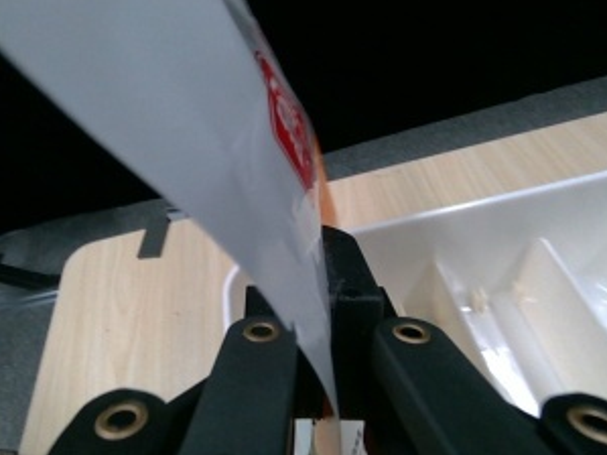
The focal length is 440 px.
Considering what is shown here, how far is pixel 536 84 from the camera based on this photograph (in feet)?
3.936

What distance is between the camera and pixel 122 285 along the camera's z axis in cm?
35.7

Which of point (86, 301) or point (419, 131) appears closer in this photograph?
point (86, 301)

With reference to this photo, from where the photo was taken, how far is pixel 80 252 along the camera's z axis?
0.391m

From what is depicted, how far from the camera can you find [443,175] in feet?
1.241

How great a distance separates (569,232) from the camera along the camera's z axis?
260 mm

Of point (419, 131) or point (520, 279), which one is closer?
point (520, 279)

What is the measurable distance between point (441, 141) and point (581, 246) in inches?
39.77

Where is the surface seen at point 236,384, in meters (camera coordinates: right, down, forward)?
(-0.009, 0.022, 0.060)

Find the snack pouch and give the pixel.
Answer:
(169,114)

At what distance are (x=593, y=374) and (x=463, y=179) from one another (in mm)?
181

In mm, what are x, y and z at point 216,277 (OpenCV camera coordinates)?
(-70, 39, 346)

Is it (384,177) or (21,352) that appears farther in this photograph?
(21,352)

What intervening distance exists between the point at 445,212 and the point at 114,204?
3.828 feet

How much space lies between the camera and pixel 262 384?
6.0cm

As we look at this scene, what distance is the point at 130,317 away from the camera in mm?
334

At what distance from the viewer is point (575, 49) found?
1.139 metres

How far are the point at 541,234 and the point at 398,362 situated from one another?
8.87 inches
